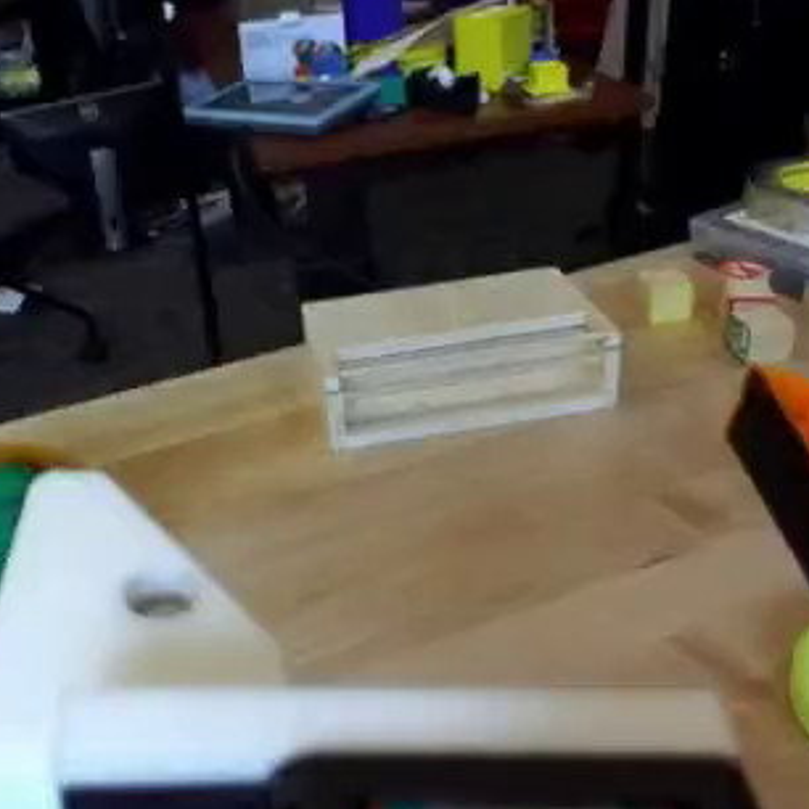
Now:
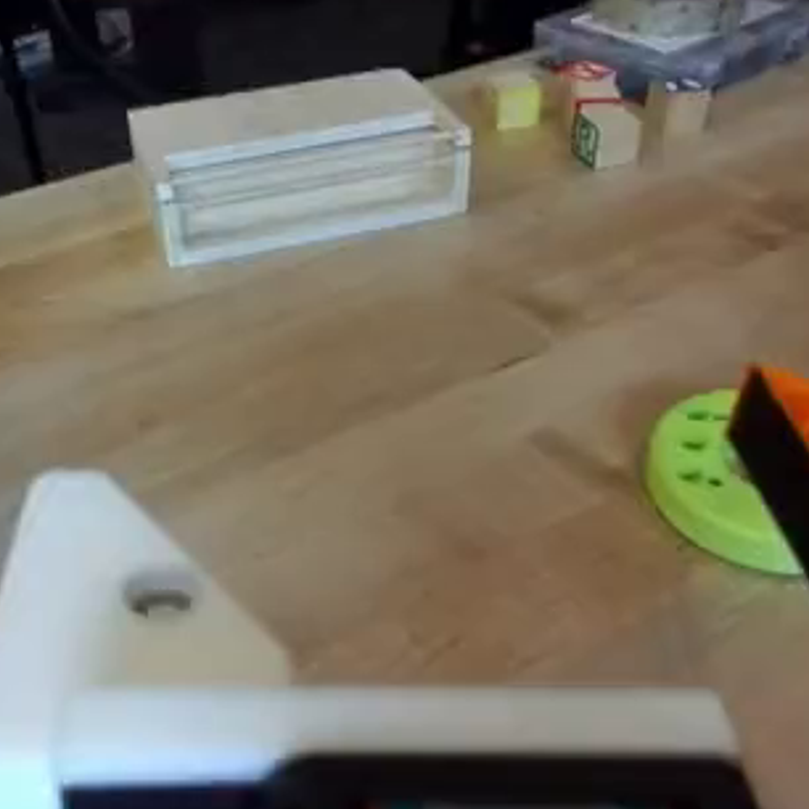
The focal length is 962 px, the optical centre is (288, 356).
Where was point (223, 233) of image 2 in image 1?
[384, 419]
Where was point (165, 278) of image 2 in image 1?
[328, 460]
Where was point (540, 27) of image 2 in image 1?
[695, 223]
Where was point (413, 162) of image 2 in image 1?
[564, 359]
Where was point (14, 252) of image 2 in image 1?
[195, 428]
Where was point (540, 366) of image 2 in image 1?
[685, 568]
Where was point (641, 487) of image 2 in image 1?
[785, 702]
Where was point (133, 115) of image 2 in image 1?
[306, 306]
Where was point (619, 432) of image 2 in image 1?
[764, 641]
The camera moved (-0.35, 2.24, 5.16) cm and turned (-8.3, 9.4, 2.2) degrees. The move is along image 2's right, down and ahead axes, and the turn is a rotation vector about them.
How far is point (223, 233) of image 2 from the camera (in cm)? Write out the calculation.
Same point in image 1: (384, 419)
Lens distortion: small
Corrected for the turn = (384, 419) rotated by (8.3, -9.4, -2.2) degrees = (225, 278)
Parallax in y = 278 - 233 = 45 px
Pixels from centre = 278 - 356 = -78 px
Depth = (focal length · move down - pixels from centre · move ahead) / parallax = (962 · 2.24 - (-78) · 5.16) / 45 = (2154.88 - (-402.48)) / 45 = 2557.36 / 45 = 56.8 cm
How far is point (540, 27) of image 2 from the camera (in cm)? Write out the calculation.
Same point in image 1: (695, 223)
Lens distortion: small
Corrected for the turn = (695, 223) rotated by (8.3, -9.4, -2.2) degrees = (521, 76)
Parallax in y = 76 - 27 = 49 px
Pixels from centre = 76 - 356 = -280 px
Depth = (focal length · move down - pixels from centre · move ahead) / parallax = (962 · 2.24 - (-280) · 5.16) / 49 = (2154.88 - (-1444.8)) / 49 = 3599.68 / 49 = 73.5 cm
